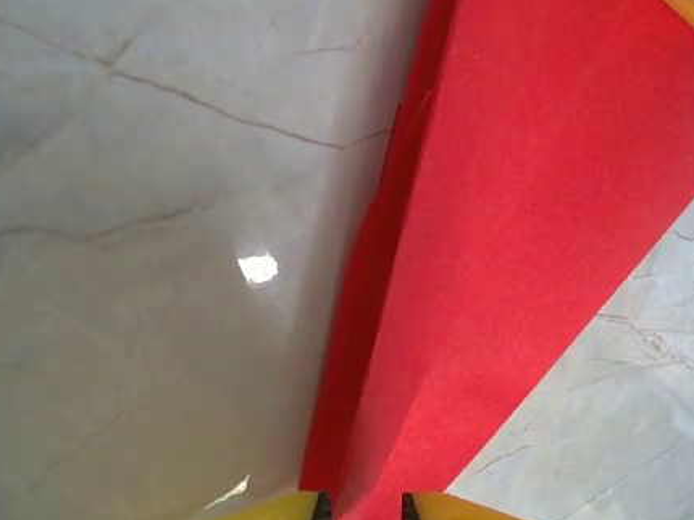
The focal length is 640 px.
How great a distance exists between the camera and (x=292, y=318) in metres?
0.088

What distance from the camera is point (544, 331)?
126 millimetres

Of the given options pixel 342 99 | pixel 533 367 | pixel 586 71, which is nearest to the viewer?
pixel 342 99

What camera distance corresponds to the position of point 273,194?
0.079 m

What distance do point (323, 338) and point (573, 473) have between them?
11.0 centimetres

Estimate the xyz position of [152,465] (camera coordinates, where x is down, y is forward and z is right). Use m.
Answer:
(0.027, 0.082, -0.025)

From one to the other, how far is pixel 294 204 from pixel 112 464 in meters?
0.040

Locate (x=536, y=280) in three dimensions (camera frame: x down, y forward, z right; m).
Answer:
(0.004, 0.117, 0.035)

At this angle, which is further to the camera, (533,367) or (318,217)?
(533,367)

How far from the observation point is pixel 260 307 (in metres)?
0.084

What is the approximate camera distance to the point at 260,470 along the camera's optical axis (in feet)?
0.312

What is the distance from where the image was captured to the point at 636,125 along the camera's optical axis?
11.7 cm

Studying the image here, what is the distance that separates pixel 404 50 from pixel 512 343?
0.205 feet

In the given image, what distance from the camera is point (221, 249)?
3.03 inches

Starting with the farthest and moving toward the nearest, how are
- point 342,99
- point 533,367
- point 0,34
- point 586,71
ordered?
point 533,367 → point 586,71 → point 342,99 → point 0,34

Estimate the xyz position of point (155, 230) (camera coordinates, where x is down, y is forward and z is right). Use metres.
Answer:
(-0.003, 0.071, -0.021)

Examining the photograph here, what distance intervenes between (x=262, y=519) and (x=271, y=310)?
0.026 meters

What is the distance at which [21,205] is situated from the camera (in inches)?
2.43

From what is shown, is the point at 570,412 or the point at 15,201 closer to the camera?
the point at 15,201

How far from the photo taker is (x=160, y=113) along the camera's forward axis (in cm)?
6.7

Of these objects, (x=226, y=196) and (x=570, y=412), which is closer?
(x=226, y=196)

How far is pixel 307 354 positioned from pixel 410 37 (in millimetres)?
46

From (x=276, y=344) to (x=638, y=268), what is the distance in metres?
0.097
